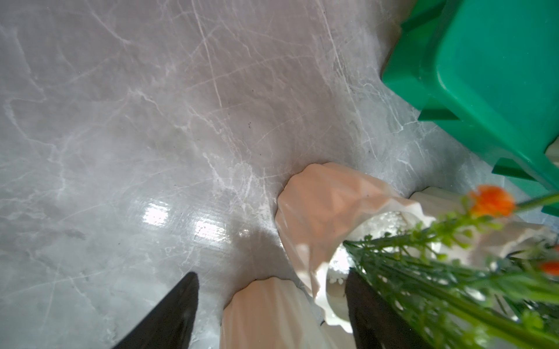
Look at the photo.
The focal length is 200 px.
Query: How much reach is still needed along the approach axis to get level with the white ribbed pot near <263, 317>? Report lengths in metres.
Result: 0.028 metres.
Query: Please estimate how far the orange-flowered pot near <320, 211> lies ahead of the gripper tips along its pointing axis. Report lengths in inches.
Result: 1.3 inches.
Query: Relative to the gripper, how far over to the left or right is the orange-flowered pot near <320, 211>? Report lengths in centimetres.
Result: 2.8 centimetres right.
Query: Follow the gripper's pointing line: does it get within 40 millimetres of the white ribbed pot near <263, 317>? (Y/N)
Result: N.
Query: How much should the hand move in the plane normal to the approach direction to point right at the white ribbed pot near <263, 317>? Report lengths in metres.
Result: 0.009 metres left, 0.080 metres down.
